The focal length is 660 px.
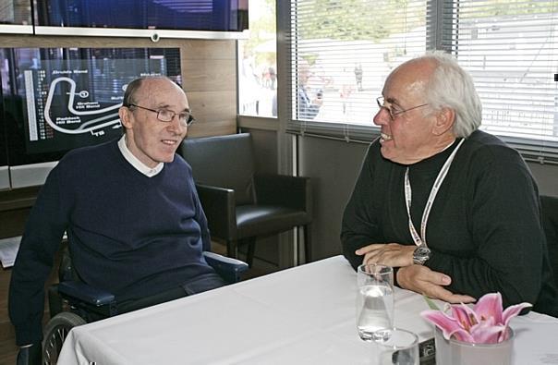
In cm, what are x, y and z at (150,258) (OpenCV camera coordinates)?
(-45, 26, 231)

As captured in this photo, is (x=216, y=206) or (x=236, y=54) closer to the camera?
(x=216, y=206)

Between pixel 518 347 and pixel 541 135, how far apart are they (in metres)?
1.82

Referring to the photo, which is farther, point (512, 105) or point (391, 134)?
point (512, 105)

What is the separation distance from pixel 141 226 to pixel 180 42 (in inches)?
84.4

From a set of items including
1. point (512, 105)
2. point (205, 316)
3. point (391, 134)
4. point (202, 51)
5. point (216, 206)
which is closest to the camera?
point (205, 316)

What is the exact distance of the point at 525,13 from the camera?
9.66 feet

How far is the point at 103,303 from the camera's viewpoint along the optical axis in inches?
78.6

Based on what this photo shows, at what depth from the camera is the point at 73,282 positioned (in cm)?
222

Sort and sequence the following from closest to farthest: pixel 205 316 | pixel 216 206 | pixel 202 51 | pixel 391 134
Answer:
pixel 205 316, pixel 391 134, pixel 216 206, pixel 202 51

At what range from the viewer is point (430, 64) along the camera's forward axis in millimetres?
1940

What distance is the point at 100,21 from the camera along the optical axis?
12.0ft

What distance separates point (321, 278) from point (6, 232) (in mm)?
2402

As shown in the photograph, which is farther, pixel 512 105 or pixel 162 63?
pixel 162 63

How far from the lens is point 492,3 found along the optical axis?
3.07m

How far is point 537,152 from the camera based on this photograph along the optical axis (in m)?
2.99

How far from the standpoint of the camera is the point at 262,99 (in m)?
4.55

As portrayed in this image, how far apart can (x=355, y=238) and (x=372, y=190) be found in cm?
17

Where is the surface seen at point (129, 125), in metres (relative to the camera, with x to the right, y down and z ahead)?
(-0.54, -0.21, 2.40)

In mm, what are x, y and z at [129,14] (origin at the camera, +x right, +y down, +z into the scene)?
(-855, -963, 3785)

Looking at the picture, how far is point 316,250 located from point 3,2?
7.66 feet

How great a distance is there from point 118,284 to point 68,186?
37 cm

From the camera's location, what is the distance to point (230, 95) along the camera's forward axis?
14.9ft
